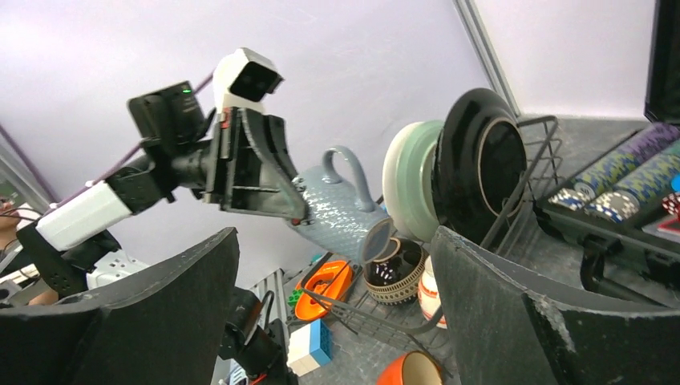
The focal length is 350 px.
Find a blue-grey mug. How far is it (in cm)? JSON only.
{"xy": [346, 224], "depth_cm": 28.4}
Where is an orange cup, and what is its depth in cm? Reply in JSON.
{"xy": [411, 369], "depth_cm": 36.6}
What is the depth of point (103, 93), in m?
0.706
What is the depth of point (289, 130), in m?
0.805
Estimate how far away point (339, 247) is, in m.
0.289
